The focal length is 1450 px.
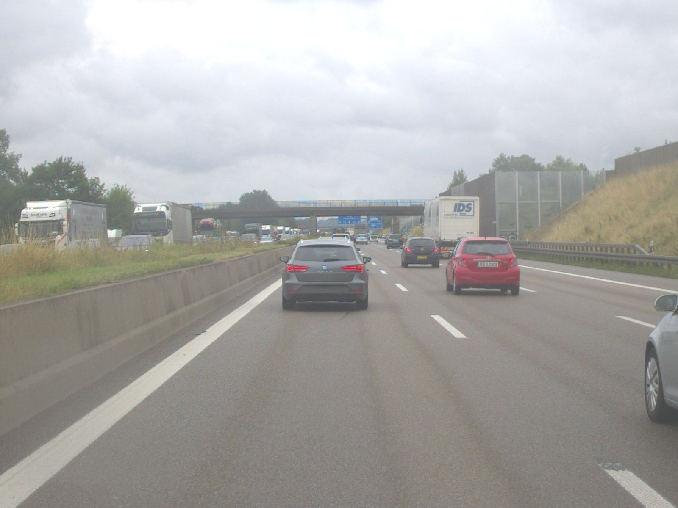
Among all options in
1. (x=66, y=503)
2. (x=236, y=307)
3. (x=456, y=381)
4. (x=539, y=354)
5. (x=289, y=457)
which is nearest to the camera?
(x=66, y=503)

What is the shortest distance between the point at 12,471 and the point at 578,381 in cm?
755

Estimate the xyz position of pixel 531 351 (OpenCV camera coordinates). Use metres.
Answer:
(2.53, 1.27, 19.08)

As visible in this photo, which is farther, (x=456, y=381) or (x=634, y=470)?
(x=456, y=381)

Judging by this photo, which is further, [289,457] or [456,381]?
[456,381]

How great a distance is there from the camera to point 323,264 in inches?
1070

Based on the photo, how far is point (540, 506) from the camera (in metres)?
8.15

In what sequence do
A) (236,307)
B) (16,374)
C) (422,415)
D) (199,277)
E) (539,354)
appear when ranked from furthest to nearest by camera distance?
(236,307) → (199,277) → (539,354) → (422,415) → (16,374)

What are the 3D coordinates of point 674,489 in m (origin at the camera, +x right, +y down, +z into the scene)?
(2.03, 1.42, 8.78)

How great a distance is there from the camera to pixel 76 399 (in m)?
13.2

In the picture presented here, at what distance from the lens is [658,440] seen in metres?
10.8

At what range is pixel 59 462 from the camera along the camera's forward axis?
31.6 feet

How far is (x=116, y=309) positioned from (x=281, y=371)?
199 centimetres

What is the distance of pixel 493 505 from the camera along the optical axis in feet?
26.7

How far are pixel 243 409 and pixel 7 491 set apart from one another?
13.8 ft

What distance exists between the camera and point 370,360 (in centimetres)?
1754

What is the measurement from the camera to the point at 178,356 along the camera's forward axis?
17.6 meters

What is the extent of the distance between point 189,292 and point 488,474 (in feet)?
46.5

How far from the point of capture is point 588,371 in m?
16.4

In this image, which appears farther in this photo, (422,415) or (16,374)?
(422,415)

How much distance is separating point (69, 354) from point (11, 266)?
6082 millimetres

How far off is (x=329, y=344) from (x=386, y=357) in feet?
6.89

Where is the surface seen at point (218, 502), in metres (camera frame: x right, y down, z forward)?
(-0.69, 1.40, 8.27)
